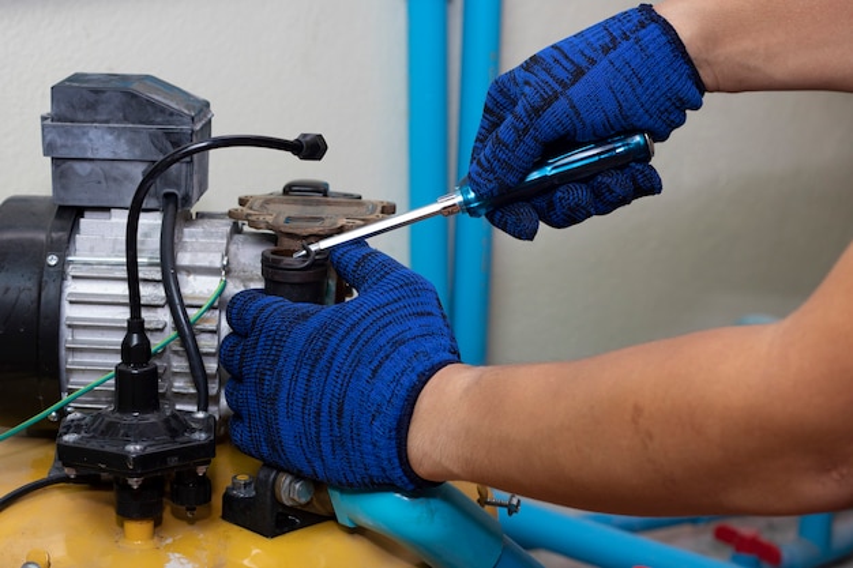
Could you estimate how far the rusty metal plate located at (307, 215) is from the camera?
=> 86.3 centimetres
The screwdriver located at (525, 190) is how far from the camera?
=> 86.5 centimetres
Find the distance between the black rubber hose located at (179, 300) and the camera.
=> 81.4 centimetres
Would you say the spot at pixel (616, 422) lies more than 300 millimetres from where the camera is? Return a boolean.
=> true
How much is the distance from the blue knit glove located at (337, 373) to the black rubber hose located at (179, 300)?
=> 10.5 centimetres
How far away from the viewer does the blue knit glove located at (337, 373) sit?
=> 76.5 centimetres
